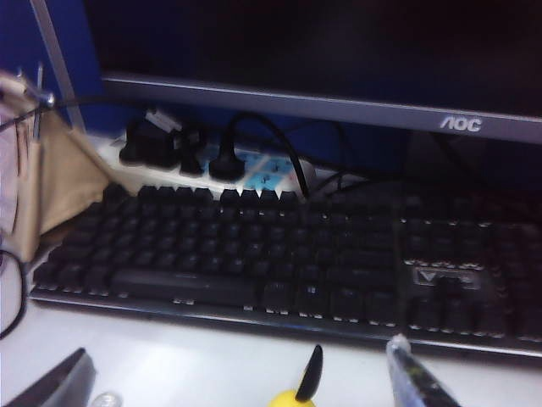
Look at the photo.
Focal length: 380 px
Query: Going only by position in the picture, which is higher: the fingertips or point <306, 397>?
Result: the fingertips
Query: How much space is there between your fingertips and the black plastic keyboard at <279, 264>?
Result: 186 mm
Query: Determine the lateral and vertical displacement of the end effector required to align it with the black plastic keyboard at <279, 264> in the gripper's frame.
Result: 9 mm right and 104 mm down
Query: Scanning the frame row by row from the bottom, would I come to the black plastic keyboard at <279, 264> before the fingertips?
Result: no
